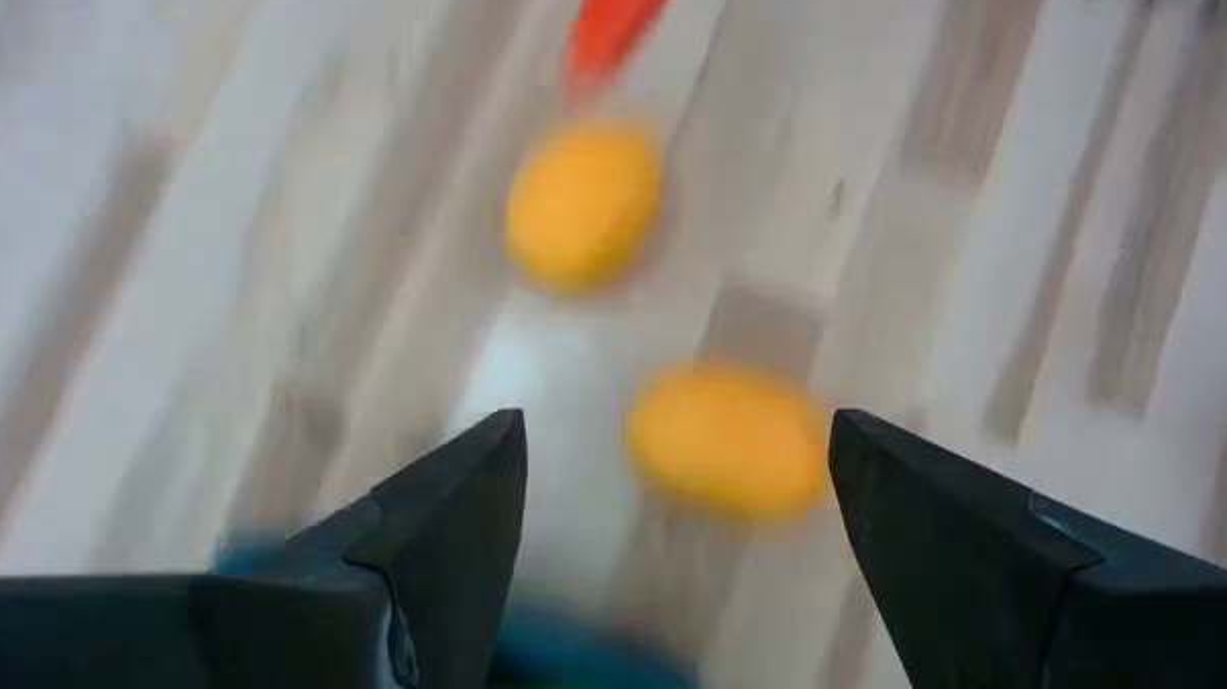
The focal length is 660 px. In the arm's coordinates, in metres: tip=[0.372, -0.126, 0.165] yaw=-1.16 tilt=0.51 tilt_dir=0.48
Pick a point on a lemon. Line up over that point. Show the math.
Lemon: pixel (585, 186)
Going straight down, the gripper lands at: (663, 441)
Gap right in the image ≈ -0.028 m
Gap up in the image ≈ 0.093 m
Image right, in the arm's axes = (cos(yaw), sin(yaw)) = (cos(-1.16), sin(-1.16)) = (0.399, -0.917)
Image up, in the arm's axes = (-sin(yaw), cos(yaw)) = (0.917, 0.399)
Move = gap right × image right + gap up × image up = -0.028 × (0.399, -0.917) + 0.093 × (0.917, 0.399) = (0.074, 0.063) m
Target = tip + move = (0.372, -0.126) + (0.074, 0.063) = (0.446, -0.063) m
Distance to move = √(0.074² + 0.063²) = 0.097 m
Lined up before the move (within 0.02 m)? 0.097 ≥ 0.02, so no
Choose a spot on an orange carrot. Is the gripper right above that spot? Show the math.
Orange carrot: pixel (622, 23)
Going straight down, the gripper lands at: (663, 441)
Gap right in the image ≈ -0.016 m
Gap up in the image ≈ 0.188 m
Image right, in the arm's axes = (cos(yaw), sin(yaw)) = (cos(-1.16), sin(-1.16)) = (0.399, -0.917)
Image up, in the arm's axes = (-sin(yaw), cos(yaw)) = (0.917, 0.399)
Move = gap right × image right + gap up × image up = -0.016 × (0.399, -0.917) + 0.188 × (0.917, 0.399) = (0.166, 0.090) m
Target = tip + move = (0.372, -0.126) + (0.166, 0.090) = (0.538, -0.036) m
Distance to move = √(0.166² + 0.090²) = 0.189 m
Lined up (within 0.02 m)? 0.189 ≥ 0.02, so no
